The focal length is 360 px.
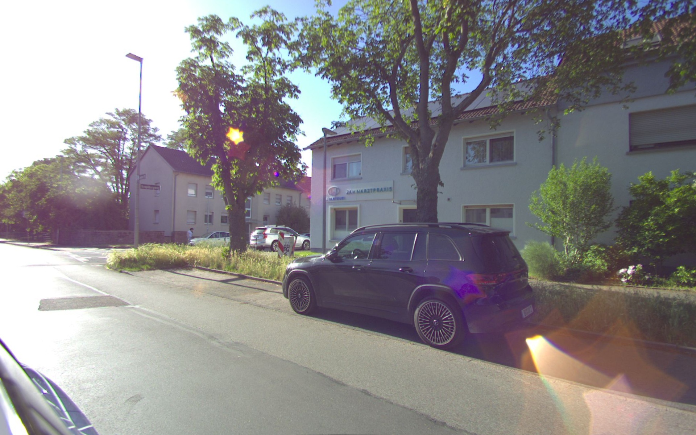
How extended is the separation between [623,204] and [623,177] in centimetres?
92

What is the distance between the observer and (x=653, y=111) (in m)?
12.2

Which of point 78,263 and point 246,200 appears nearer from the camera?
point 246,200

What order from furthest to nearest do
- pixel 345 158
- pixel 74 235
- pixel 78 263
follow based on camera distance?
pixel 74 235, pixel 345 158, pixel 78 263

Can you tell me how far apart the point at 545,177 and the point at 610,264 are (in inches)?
172

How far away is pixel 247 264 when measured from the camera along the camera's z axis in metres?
12.3

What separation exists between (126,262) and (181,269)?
2.05m

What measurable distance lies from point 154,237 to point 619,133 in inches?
1358

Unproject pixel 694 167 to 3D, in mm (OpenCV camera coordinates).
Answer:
(10935, -1471, 11229)

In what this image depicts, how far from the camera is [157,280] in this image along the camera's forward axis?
11284 millimetres

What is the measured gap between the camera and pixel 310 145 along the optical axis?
71.7ft

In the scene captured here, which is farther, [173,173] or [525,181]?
[173,173]

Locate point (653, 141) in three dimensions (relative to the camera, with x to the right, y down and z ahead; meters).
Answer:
(10.42, -2.42, 12.10)

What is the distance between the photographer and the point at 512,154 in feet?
49.0

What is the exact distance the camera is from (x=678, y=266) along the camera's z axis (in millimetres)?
11427

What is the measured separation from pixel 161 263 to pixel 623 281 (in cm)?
1511

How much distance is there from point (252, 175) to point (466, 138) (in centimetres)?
932

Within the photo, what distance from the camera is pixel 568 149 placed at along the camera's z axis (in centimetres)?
1344

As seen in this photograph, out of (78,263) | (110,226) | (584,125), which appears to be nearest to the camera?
(584,125)

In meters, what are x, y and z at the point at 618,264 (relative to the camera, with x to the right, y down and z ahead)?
(8.71, 1.47, 11.41)

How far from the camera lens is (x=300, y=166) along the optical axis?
51.9 ft

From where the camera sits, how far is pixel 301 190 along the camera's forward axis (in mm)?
49930
